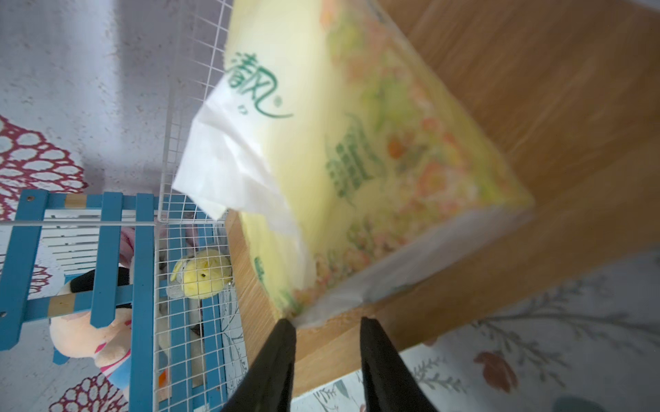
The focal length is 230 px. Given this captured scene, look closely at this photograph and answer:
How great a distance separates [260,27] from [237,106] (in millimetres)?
25

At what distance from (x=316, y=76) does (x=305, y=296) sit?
0.064m

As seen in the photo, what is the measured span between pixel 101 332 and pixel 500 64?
468 mm

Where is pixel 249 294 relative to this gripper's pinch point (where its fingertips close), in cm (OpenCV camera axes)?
(-7.8, 3.5, 13.4)

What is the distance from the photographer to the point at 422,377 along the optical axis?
10.0cm

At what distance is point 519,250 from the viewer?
7.1 cm

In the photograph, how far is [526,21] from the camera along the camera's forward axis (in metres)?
0.065

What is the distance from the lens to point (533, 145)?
0.211 feet

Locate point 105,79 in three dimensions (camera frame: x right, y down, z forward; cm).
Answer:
(-28.0, -14.4, 28.9)

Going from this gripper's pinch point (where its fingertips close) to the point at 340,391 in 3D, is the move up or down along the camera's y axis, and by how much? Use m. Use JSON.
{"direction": "down", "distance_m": 0.056}

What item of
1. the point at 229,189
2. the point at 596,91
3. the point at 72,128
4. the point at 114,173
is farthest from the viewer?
the point at 114,173

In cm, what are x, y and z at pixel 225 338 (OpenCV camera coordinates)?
(-14.9, 18.6, 33.7)

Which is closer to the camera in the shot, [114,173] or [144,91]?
[144,91]

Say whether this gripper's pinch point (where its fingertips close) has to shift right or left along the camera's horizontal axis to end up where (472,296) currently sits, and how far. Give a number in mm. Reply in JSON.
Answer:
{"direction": "right", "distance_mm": 51}

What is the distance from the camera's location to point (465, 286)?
8.3cm

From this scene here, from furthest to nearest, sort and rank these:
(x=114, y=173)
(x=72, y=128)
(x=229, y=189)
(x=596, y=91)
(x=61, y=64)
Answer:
(x=114, y=173)
(x=72, y=128)
(x=61, y=64)
(x=229, y=189)
(x=596, y=91)

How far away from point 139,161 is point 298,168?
17.18 inches

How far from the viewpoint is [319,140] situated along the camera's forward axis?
0.068 m

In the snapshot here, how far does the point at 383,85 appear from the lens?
59mm

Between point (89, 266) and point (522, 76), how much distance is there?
2.254 ft

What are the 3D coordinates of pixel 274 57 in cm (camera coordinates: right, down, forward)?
(-1.7, -4.3, 7.3)

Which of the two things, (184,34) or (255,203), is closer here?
(255,203)

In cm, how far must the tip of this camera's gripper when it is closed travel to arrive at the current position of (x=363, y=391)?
5.9

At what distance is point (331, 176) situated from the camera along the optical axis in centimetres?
6.7

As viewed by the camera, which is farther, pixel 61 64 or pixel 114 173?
pixel 114 173

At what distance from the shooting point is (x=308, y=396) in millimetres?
164

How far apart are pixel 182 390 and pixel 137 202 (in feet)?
0.831
